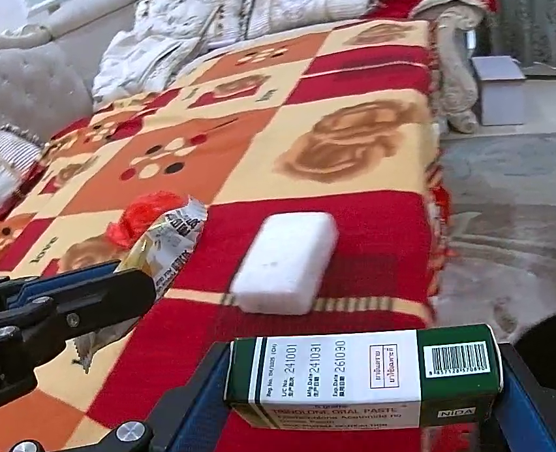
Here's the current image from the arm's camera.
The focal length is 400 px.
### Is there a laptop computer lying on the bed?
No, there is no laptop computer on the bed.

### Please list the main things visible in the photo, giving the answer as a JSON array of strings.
["green and white box", "white bar-shaped object", "crumpled wrapper", "red-orange crumpled item", "patterned blanket", "white fabric", "black gripper"]

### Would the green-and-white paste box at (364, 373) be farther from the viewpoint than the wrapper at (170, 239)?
no

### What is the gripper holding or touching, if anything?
A green and white medicine box

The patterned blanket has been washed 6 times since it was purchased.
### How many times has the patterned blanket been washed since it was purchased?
6 times

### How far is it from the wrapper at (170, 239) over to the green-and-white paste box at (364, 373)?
about 10 cm

